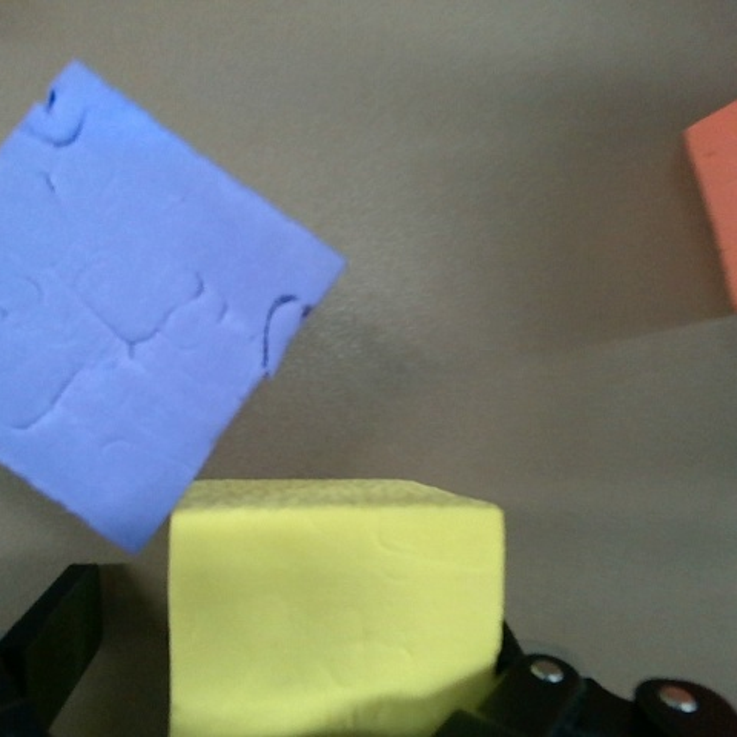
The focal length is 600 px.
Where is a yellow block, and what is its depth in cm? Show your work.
Position in the image: (335, 605)
Edges: (169, 608), (502, 608)
Span in the image = 502 - 169 = 333 px
Physical span ≈ 5.7 cm
Distance from the camera = focal length · physical span / span in the image = 600 · 5.7 / 333 = 10.3 cm
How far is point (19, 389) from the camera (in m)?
0.09
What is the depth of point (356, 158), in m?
0.17
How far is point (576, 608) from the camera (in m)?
0.17
